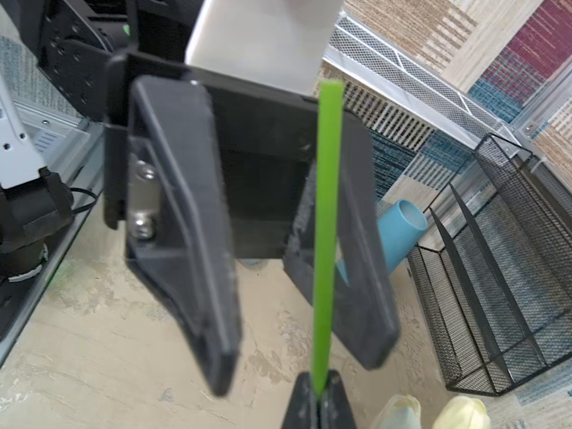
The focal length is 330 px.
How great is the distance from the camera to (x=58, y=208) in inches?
16.20

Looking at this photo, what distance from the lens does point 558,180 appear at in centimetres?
55.6

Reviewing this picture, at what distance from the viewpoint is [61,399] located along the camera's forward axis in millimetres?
402

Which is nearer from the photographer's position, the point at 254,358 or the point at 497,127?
the point at 254,358

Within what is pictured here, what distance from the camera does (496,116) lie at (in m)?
0.660

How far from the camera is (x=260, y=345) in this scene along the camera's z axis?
1.776 feet

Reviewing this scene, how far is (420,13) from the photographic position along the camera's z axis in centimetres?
55.6

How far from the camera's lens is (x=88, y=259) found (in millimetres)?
519

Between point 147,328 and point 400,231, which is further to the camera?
point 400,231

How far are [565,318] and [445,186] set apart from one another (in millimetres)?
371

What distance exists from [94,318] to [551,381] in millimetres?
719

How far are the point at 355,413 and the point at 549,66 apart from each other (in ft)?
2.341

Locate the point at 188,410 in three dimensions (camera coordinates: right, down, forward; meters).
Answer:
(-0.123, 0.235, 0.444)

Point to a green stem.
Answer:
(324,222)

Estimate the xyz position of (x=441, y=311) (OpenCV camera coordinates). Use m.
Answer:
(0.356, 0.204, 0.722)

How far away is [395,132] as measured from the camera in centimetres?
70.9

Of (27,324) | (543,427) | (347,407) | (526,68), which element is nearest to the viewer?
(347,407)

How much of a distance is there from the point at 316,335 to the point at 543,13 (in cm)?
74.5
